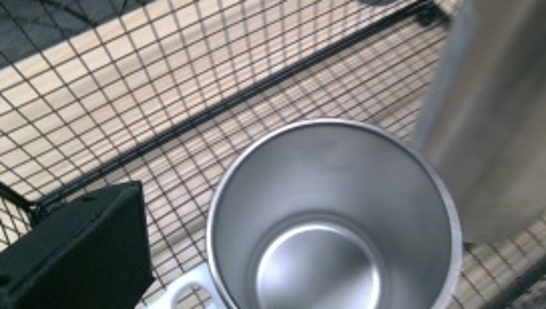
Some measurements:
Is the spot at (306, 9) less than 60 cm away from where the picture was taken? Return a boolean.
true
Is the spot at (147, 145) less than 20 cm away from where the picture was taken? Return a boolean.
false
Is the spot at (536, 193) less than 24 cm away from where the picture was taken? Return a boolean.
true
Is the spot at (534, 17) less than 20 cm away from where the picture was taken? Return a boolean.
true
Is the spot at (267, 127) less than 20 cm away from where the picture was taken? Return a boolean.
false
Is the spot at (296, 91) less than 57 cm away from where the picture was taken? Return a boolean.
true
